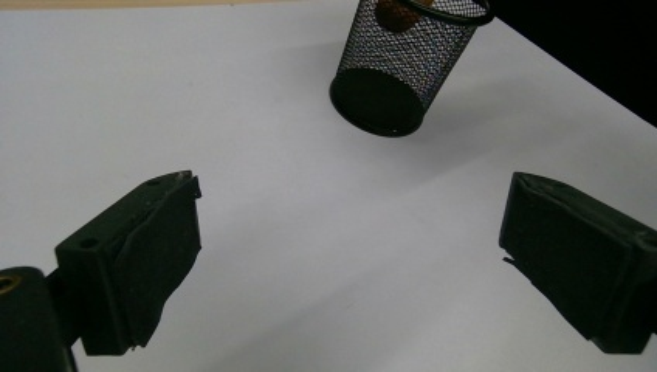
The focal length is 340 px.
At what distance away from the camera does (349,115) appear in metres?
0.263

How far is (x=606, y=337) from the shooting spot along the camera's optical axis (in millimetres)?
63

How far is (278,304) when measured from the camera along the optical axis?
16.5 centimetres

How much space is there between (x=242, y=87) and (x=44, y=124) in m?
0.124

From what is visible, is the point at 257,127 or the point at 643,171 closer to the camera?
the point at 257,127

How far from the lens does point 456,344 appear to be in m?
0.175

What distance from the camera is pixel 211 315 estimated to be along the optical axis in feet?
0.505

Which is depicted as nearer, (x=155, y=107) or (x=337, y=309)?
(x=337, y=309)

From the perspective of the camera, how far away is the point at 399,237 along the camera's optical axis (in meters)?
0.208

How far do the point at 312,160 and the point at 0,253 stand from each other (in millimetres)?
163

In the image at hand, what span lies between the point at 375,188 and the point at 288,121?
3.16 inches

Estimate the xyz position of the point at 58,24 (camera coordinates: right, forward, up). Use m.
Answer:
(-0.202, 0.249, 0.121)

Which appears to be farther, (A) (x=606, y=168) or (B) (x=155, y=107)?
(A) (x=606, y=168)

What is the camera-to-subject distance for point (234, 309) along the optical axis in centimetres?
15.8

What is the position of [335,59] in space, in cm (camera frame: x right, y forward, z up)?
(0.6, 31.4, 11.9)

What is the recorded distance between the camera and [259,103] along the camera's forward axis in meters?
0.251

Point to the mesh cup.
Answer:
[403,65]

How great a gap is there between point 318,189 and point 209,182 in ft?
0.216
